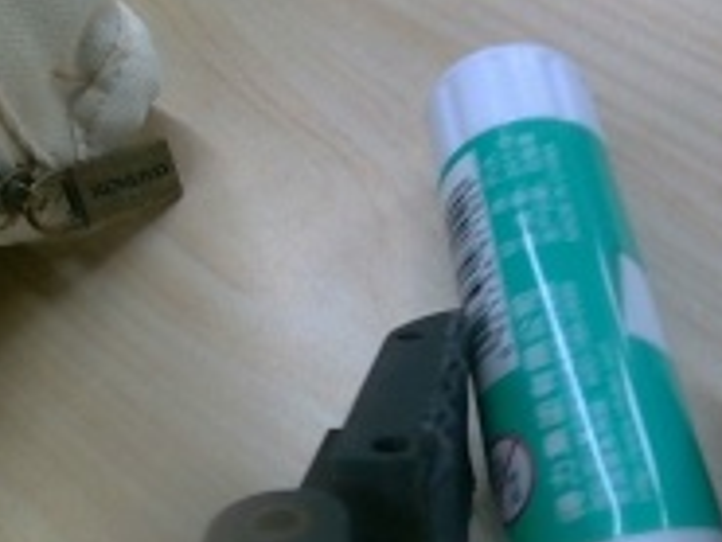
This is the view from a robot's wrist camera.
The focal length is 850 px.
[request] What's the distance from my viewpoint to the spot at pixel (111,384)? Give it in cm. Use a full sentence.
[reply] The camera sees the spot at pixel (111,384) at a depth of 13.6 centimeters.
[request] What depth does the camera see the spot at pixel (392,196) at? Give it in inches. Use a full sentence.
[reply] The z-distance from the camera to the spot at pixel (392,196) is 5.7 inches.
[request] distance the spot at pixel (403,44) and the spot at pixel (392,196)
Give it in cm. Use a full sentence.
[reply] From the spot at pixel (403,44) to the spot at pixel (392,196) it is 3.5 centimeters.
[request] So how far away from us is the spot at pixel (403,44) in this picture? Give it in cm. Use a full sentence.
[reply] Looking through the camera, the spot at pixel (403,44) is about 16.3 centimeters away.
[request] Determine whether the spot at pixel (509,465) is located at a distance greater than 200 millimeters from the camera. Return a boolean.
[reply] False
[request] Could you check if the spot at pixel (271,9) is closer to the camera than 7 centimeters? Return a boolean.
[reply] False
